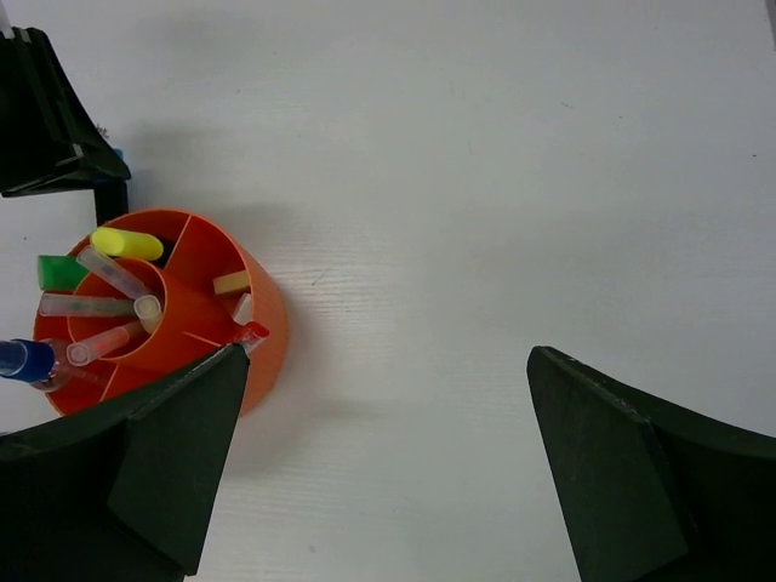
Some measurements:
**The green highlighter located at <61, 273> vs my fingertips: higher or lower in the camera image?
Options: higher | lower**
higher

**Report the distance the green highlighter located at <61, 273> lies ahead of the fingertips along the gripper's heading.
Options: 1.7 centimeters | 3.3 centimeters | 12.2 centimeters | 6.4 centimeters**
12.2 centimeters

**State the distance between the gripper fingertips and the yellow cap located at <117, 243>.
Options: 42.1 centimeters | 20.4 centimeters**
20.4 centimeters

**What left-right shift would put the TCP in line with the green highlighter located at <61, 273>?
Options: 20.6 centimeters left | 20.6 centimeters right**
20.6 centimeters left

